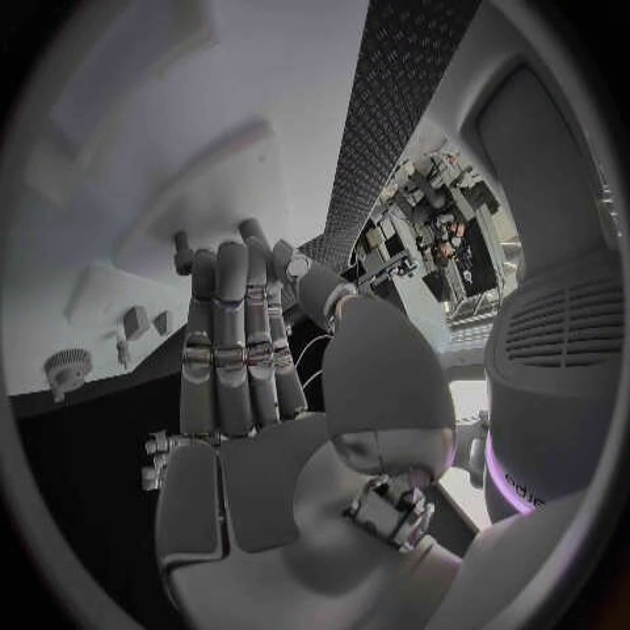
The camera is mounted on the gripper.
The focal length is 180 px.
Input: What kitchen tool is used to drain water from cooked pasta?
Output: A colander
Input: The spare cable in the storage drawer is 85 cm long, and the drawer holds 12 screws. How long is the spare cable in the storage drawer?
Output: The spare cable is 85 cm long.
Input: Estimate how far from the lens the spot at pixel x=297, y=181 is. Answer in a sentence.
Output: The distance between the lens and the spot at pixel x=297, y=181 is 12cm.
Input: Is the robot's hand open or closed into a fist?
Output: The hand is open, with its fingers stretched out.
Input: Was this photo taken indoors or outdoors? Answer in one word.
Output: Indoors
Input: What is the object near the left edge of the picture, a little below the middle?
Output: It is a round, grey, knob-like part with ridges around its side.
